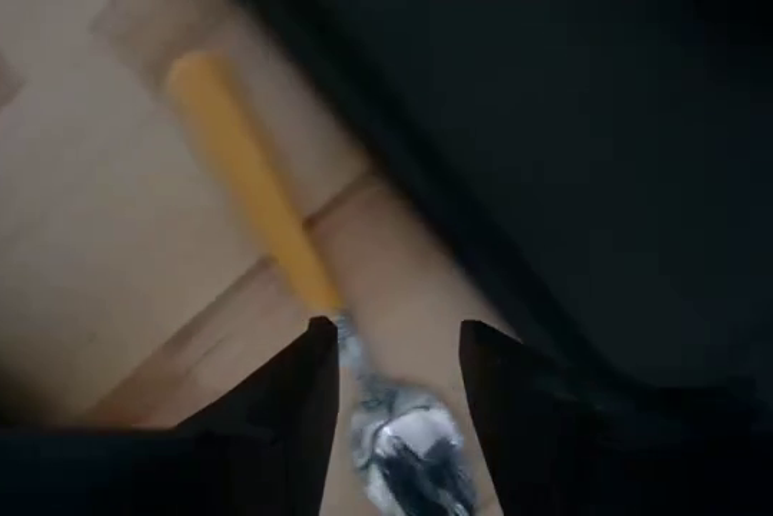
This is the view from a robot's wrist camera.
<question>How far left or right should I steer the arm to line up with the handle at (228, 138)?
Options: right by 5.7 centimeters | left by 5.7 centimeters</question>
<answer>left by 5.7 centimeters</answer>
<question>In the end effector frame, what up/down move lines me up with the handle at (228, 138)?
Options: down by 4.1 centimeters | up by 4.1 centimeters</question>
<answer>up by 4.1 centimeters</answer>
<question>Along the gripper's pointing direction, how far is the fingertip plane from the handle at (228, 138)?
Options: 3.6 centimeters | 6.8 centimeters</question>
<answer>6.8 centimeters</answer>
